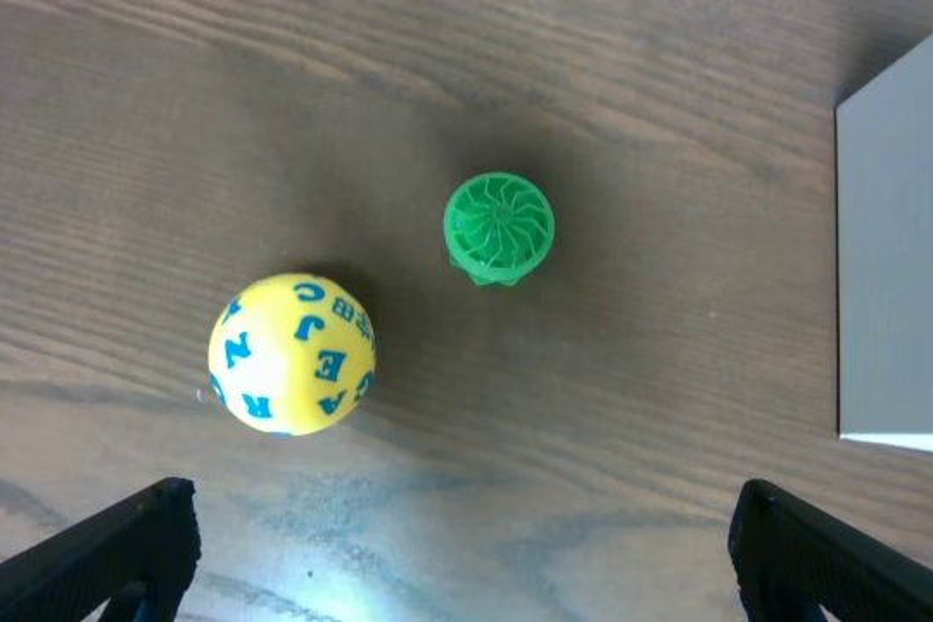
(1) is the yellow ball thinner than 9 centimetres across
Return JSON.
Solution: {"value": true}
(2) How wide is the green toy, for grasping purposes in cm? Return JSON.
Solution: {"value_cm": 5.0}
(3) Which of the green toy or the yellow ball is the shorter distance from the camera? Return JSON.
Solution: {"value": "yellow ball"}
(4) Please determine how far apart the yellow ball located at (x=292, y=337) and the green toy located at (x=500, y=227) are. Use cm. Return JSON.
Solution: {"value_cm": 10.7}
